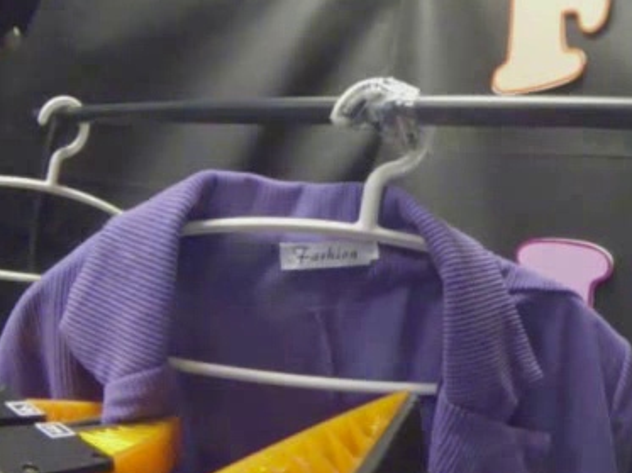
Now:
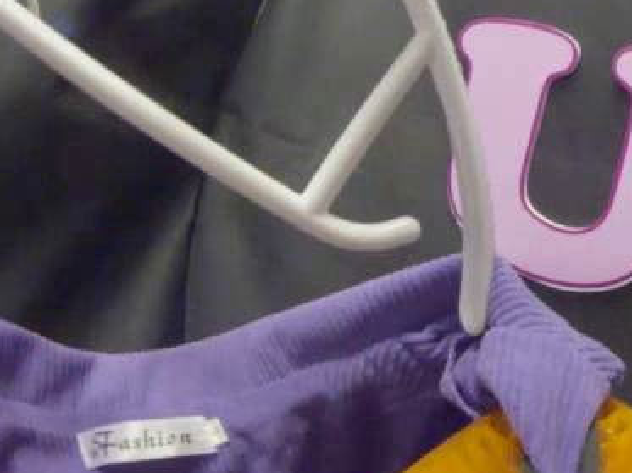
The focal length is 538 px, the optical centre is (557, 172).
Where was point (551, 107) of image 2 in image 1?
[598, 306]
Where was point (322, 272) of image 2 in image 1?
hidden
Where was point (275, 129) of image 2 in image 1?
hidden
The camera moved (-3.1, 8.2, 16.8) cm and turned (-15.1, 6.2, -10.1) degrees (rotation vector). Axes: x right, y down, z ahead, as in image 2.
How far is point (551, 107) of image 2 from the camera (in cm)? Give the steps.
In image 1: (598, 306)
Lens distortion: too large to triangulate
Estimated depth ≈ 51.9 cm
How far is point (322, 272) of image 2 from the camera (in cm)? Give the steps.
In image 1: hidden, so can't triangulate
Estimated depth ≈ 56.9 cm
